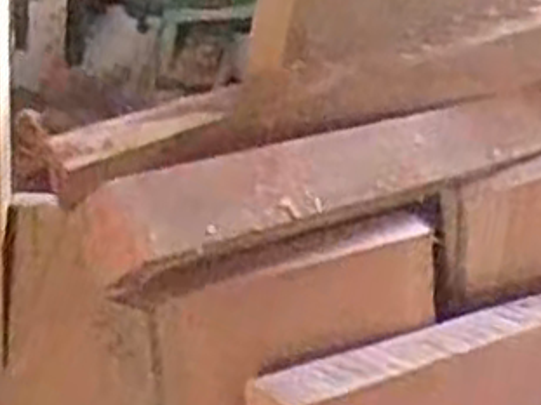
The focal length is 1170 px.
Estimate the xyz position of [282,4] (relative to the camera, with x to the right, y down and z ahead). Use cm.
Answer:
(0.8, -13.2, 77.2)

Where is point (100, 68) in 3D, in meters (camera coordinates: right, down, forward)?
(-0.149, -0.117, 1.013)

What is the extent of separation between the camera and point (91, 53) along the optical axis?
1.005 metres

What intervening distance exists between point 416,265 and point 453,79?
14.3cm

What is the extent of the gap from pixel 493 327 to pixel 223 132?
0.198 metres

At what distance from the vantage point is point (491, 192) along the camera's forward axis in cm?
74.5

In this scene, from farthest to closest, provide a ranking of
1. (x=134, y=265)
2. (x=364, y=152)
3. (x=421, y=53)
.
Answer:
(x=421, y=53) > (x=364, y=152) > (x=134, y=265)

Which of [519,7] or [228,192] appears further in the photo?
[519,7]

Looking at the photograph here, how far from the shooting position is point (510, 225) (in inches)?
29.86

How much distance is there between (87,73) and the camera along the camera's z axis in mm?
1016

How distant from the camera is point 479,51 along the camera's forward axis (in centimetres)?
78.3

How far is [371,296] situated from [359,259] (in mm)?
24

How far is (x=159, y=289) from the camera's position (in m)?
0.619

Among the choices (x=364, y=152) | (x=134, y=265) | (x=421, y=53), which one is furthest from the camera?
(x=421, y=53)

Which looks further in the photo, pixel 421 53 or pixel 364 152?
pixel 421 53

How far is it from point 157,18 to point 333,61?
0.833 ft

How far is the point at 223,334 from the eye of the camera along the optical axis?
2.095 ft

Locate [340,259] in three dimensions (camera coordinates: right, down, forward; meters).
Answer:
(0.039, 0.032, 0.672)

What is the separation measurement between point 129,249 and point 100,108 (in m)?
0.448

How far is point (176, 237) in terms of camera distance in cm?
61.0

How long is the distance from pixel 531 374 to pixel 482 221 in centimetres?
10.0

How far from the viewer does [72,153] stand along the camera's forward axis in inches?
27.06

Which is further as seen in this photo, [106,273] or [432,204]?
[432,204]
